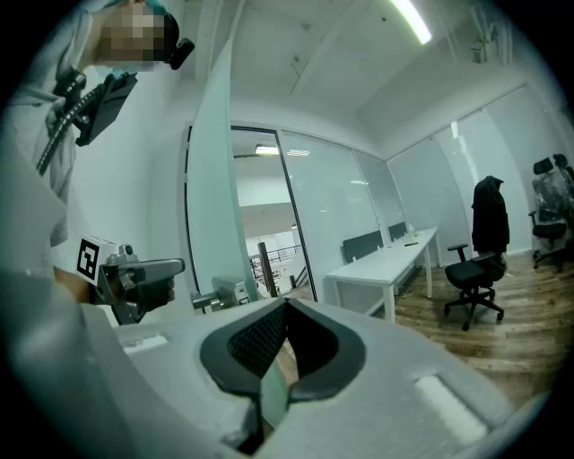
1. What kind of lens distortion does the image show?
Wide fisheye distortion with dark corners
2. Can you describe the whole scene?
The gripper's dark jaws are in the foreground, with a person wearing or holding equipment at the left, next to a second device with a black and white square marker. Behind them is an open doorway in a wall of glassy panels. On the right, a white desk and black office chairs stand on a wood-look floor, and a dark garment hangs on one chair.
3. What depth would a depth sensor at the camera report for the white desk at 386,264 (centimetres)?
Approximately 92 centimetres
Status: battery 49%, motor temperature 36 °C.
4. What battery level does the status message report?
49%
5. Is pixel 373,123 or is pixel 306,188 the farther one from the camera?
Pixel 373,123
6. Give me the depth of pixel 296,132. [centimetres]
Approximately 138 centimetres
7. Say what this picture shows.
A fisheye view past a gripper's dark jaws shows an office room with glass walls, a desk, chairs and a person at the left.
